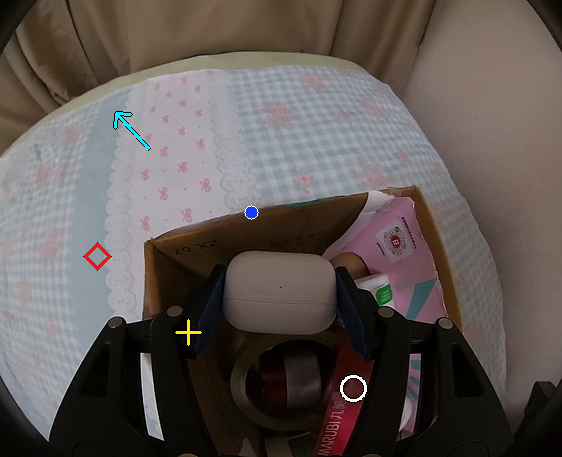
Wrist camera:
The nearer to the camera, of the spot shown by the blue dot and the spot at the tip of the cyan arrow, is the spot shown by the blue dot.
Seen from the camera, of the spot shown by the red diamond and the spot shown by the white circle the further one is the spot shown by the red diamond.
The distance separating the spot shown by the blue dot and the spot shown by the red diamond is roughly 20.2 cm.
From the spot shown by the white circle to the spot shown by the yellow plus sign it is 9.4 cm.
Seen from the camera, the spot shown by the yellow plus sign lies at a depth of 6.5 cm.
